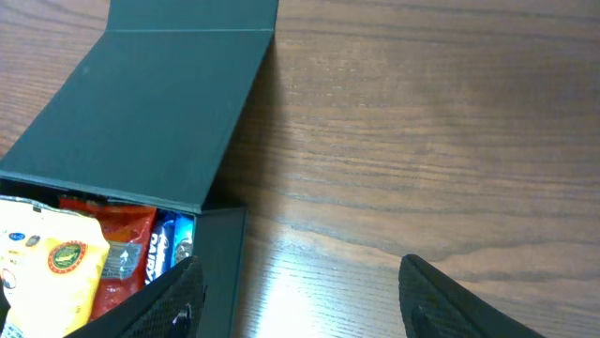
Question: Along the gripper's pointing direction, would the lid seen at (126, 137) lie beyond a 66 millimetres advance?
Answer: yes

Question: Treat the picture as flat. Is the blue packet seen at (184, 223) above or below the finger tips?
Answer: above

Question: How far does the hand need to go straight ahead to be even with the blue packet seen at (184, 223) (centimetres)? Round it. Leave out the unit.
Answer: 13

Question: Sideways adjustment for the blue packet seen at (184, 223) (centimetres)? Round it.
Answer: 9 to the left

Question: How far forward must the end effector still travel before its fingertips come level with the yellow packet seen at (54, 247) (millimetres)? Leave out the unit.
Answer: 111

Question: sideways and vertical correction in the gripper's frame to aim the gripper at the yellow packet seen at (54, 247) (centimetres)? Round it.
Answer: 19 to the left; 8 down

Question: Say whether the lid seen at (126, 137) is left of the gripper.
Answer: yes

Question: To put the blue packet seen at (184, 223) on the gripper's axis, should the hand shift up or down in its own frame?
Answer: down

